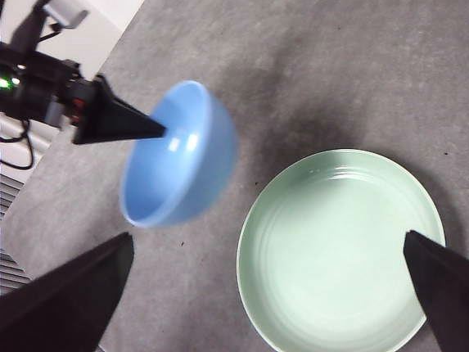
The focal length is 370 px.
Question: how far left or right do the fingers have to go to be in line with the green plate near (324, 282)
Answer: right by 0.052m

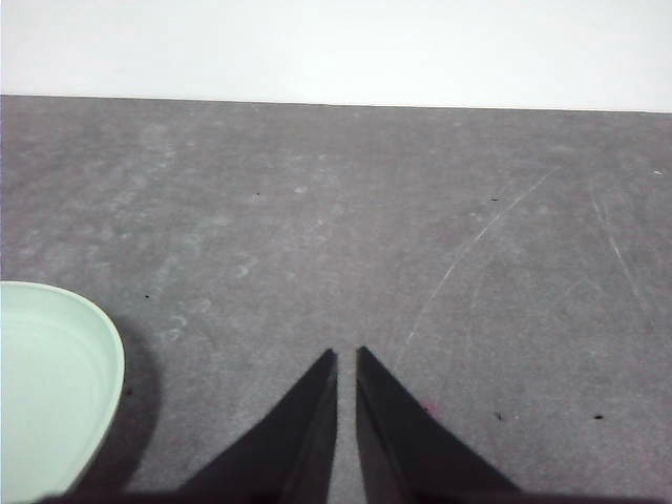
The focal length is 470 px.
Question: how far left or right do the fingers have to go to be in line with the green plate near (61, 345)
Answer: left by 0.162m

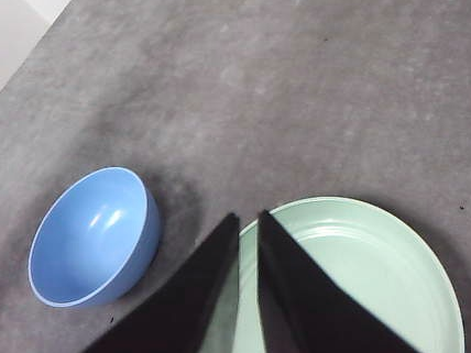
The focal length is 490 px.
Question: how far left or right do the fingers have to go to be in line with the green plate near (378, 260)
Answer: right by 0.097m

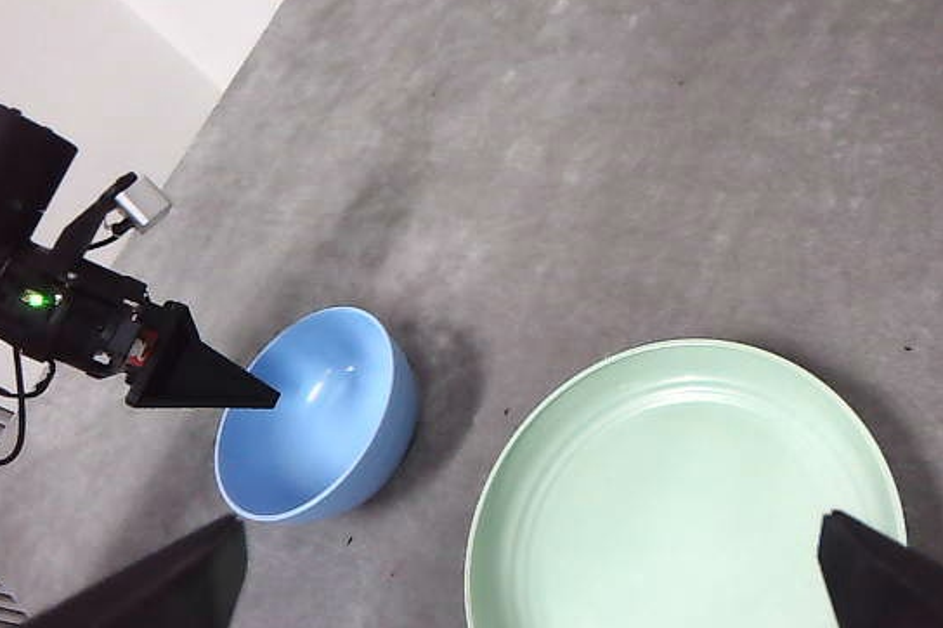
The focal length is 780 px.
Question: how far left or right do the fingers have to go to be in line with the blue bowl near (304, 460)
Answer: left by 0.144m

